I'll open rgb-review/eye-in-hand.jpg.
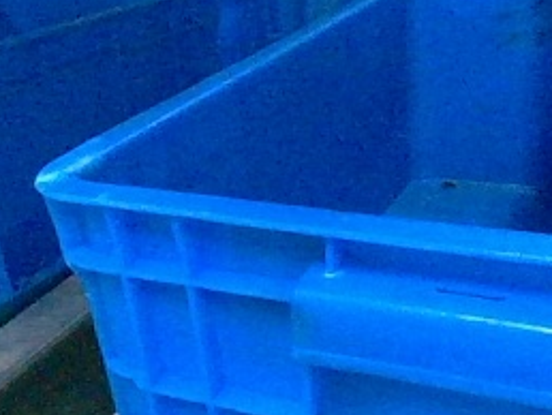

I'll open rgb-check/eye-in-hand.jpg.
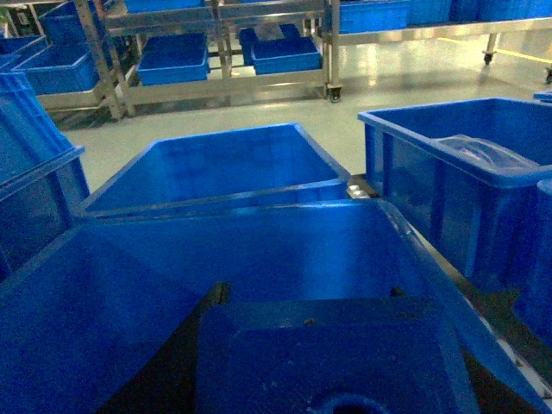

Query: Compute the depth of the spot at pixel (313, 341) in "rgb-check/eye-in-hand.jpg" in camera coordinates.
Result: approx. 6.2 cm
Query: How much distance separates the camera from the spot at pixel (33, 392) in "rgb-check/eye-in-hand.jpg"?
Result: approx. 28.7 cm
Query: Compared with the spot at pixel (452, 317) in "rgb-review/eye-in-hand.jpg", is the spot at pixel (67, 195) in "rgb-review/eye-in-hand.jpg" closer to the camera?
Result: no
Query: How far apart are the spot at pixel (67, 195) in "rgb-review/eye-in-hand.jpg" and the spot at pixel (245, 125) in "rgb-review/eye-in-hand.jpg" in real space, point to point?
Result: approx. 16.0 cm
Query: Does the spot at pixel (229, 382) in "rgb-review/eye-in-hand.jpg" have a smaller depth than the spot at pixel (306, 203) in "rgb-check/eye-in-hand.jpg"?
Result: yes
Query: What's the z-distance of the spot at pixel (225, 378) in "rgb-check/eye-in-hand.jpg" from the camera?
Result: approx. 6.3 cm
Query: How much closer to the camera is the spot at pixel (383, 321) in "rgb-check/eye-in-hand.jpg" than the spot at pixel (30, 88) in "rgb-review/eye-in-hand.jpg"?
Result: 51.3 cm
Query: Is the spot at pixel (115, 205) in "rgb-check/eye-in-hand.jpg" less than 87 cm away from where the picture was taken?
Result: yes
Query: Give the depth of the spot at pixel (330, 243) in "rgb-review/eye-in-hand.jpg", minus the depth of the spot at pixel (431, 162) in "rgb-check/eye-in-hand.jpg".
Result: -25.5 cm
